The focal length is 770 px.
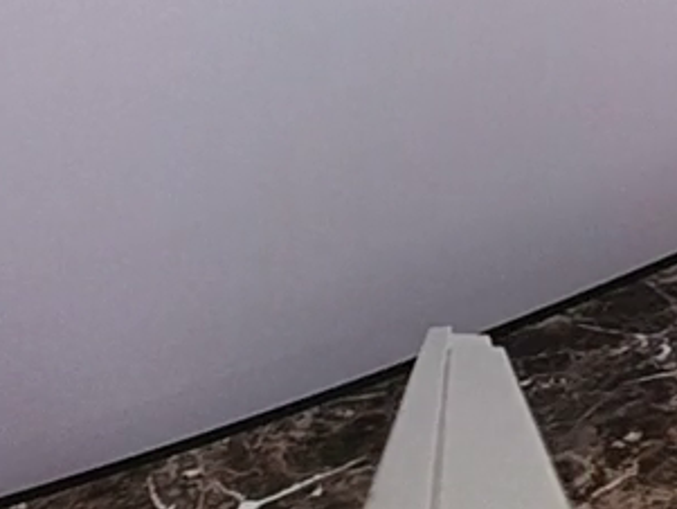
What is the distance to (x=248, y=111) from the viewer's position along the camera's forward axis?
0.576 m

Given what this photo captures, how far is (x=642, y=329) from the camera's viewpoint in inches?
26.29

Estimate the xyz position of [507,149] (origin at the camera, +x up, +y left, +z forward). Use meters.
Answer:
(0.091, -0.146, 0.657)

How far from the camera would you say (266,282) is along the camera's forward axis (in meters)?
0.648

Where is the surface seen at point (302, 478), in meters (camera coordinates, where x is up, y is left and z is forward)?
(-0.180, 0.032, 0.609)

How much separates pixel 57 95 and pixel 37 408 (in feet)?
0.906

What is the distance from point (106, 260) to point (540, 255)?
398mm

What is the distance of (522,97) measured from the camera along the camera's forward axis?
0.638 meters

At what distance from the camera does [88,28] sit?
0.513 m

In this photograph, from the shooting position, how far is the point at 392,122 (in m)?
0.614

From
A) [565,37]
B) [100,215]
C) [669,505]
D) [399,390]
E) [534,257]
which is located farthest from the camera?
[534,257]

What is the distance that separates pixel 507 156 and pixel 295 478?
0.327 meters

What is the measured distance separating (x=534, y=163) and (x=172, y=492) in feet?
1.396

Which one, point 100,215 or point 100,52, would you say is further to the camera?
point 100,215

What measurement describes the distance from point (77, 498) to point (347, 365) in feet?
0.903

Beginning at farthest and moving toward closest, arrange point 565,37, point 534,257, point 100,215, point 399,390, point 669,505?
1. point 534,257
2. point 399,390
3. point 565,37
4. point 100,215
5. point 669,505

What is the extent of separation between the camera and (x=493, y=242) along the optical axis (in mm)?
697

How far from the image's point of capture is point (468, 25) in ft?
1.949

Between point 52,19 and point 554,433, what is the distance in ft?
1.608

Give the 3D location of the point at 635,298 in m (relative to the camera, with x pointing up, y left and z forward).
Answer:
(-0.045, -0.285, 0.708)

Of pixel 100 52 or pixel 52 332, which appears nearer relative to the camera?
pixel 100 52

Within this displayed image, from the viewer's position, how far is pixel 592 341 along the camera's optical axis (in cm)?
67.2

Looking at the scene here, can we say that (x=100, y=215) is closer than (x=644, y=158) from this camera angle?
Yes
